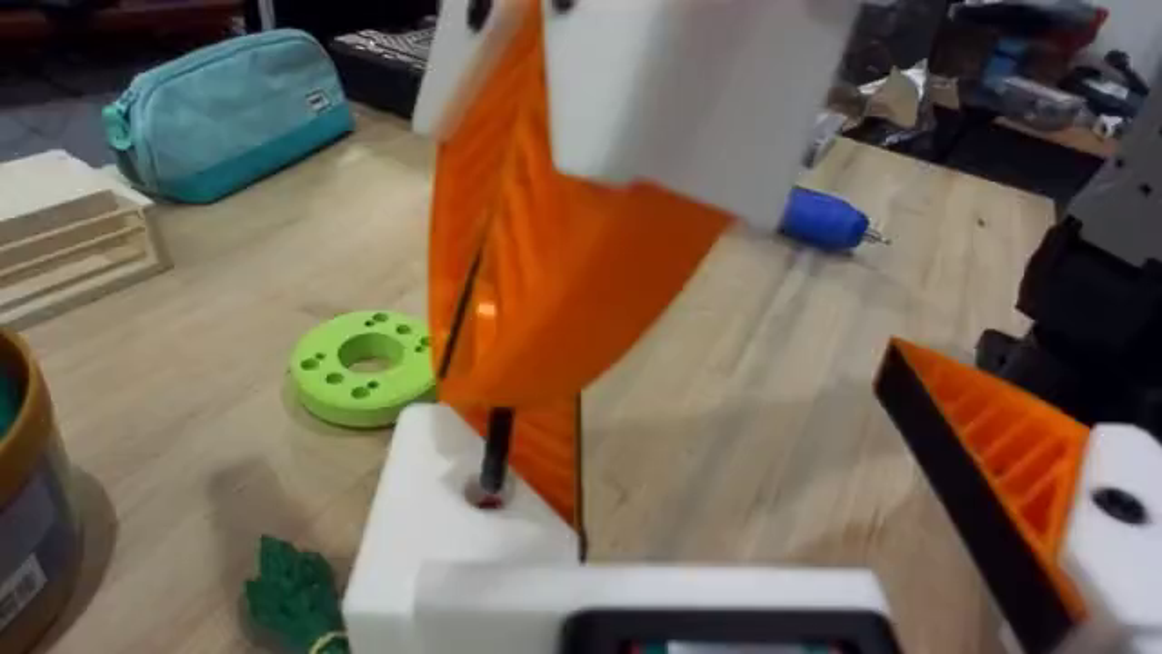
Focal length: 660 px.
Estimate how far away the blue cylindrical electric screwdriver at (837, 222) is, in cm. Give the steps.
Physical size ≈ 4.3 cm
Edge pixels: (829, 249), (844, 203)
Size in the image = √((844 - 829)² + (249 - 203)²) = 48 px
Depth = focal length × physical size / size in the image = 660 × 4.3 / 48 = 59.1 cm
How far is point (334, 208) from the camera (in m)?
0.559
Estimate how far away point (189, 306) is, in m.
0.434
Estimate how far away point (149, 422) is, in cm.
35.4
